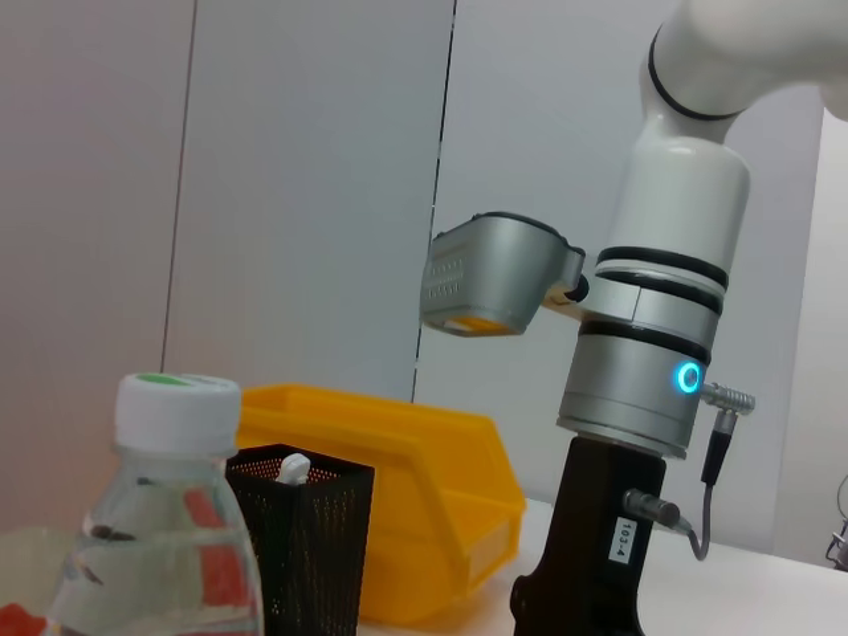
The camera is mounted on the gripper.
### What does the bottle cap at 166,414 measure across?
22 millimetres.

